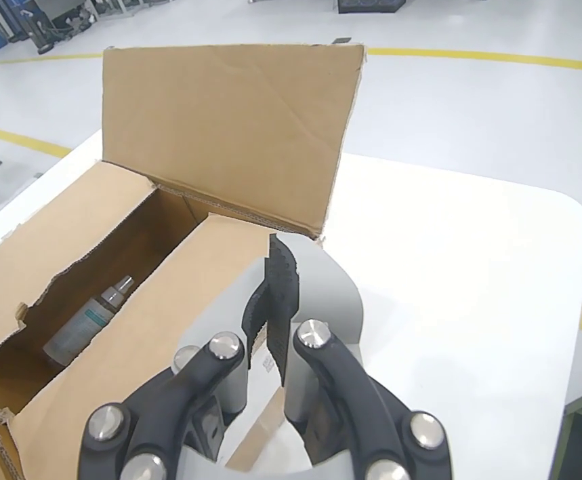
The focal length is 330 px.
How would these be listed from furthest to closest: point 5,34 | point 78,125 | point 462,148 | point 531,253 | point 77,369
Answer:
point 5,34
point 78,125
point 462,148
point 531,253
point 77,369

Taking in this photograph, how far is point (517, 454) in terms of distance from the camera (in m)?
0.25

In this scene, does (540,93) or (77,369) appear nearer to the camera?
(77,369)

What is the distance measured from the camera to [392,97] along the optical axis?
176.0cm

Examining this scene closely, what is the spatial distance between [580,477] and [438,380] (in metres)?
0.56

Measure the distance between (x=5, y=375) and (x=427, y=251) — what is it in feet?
1.50

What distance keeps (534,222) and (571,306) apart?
111 mm

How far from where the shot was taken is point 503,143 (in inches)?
54.65

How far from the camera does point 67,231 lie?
30.1cm

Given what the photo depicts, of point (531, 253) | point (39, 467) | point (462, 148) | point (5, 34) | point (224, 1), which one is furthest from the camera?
point (5, 34)

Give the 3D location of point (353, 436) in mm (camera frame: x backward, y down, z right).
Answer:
(-62, 40, 12)

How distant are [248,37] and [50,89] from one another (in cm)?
209.0

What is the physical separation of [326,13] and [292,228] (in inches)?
121.58

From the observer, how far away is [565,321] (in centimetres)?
31.7

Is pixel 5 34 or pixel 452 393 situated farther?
pixel 5 34

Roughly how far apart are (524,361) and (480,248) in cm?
13.5

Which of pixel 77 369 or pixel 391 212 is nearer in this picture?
pixel 77 369

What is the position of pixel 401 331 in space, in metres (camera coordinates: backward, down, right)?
(-0.342, 0.098, 0.113)

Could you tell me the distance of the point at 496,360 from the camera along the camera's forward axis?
12.04 inches

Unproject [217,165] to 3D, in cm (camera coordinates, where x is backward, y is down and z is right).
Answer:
(-28.0, -6.2, -6.6)

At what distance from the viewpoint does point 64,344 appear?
0.37m

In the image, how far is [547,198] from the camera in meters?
0.41

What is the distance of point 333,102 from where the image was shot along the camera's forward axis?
21.5 centimetres
